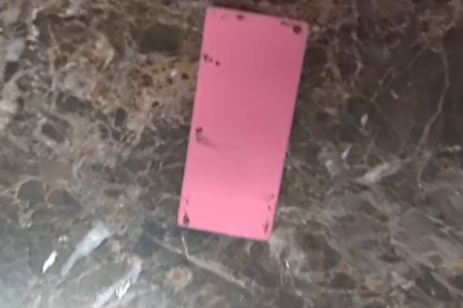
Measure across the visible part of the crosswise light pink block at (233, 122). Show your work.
True span ≈ 2.8 cm
Edge pixels: (193, 115), (289, 132)
Span in pixels = √((289 − 193)² + (132 − 115)²) = 97 px
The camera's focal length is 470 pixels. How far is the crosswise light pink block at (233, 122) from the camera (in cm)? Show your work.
Depth = focal length × true span / span in pixels = 470 × 2.8 / 97 = 13.6 cm
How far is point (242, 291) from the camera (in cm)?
16.3
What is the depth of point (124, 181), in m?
0.158
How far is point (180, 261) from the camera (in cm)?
16.2
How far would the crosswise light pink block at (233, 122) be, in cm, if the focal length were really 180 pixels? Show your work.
Depth = focal length × true span / span in pixels = 180 × 2.8 / 97 = 5.2 cm
